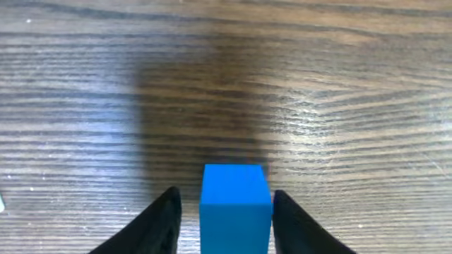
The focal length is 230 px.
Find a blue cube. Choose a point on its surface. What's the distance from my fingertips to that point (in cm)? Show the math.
Where the fingertips would meet: pixel (225, 200), depth: about 9.9 cm
Blue cube: pixel (236, 208), depth: about 7.8 cm
Forward = object depth - fingertip depth = 7.8 - 9.9 = -2.1 cm
Right of the fingertips: about 0.4 cm
Down from the fingertips: about -0.4 cm
Total distance = sqrt(forward^2 + right^2 + down^2) = sqrt((-2.1)^2 + 0.4^2 + (-0.4)^2) = 2.2 cm
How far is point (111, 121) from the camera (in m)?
0.095
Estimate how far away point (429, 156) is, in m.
0.104
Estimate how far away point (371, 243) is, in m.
0.122
